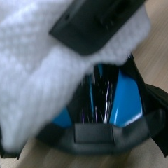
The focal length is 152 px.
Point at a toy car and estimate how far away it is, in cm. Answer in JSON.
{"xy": [123, 101], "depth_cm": 7.8}
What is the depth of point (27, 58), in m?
0.062
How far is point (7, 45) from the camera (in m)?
0.061
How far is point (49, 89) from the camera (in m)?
0.058
